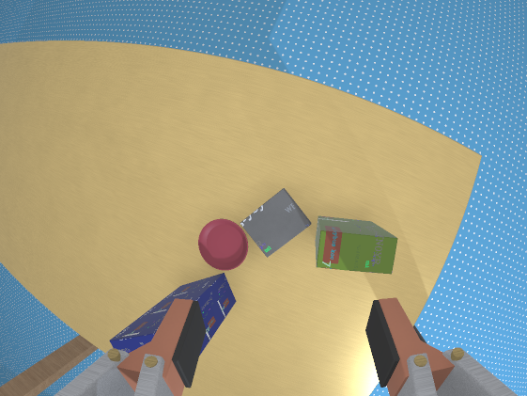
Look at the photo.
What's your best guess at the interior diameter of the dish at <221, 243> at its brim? 7.8 centimeters.
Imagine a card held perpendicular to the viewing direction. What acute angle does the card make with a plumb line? 80 deg.
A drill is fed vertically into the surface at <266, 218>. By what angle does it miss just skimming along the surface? 90 deg.
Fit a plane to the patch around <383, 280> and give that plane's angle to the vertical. 90 deg.
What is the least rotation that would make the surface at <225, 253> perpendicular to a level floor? 90 deg.
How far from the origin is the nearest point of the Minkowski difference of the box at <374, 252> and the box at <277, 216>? 0.9 centimeters.
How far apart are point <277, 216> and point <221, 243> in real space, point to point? 10.3 centimeters.
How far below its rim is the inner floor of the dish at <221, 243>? 1.1 centimeters.
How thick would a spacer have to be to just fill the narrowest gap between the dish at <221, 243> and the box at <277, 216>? 0.5 centimeters.
